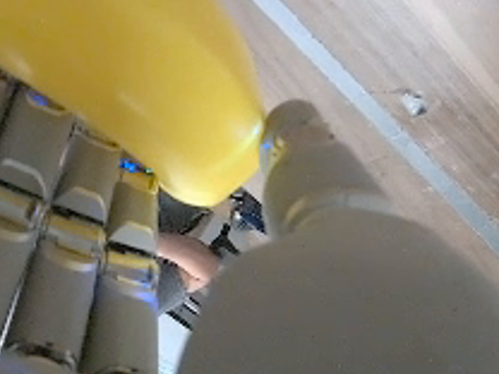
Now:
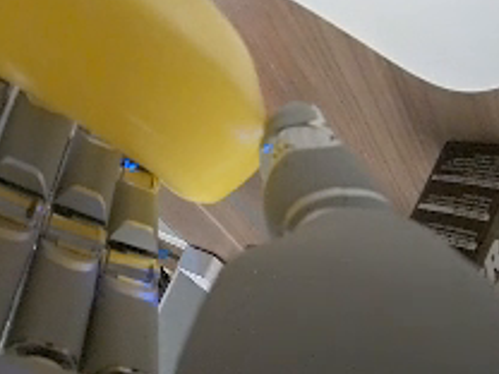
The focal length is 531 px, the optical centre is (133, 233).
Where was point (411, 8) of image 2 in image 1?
out of view
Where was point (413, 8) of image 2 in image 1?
out of view
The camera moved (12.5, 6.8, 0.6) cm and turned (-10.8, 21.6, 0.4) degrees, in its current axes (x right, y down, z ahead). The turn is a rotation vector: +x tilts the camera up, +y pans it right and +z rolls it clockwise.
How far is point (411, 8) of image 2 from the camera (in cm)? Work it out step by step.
Match in image 1: out of view, so can't triangulate
Depth by eye ≈ 21.9 cm
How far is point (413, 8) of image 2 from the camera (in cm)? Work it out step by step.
Match in image 1: out of view, so can't triangulate
Depth by eye ≈ 21.8 cm
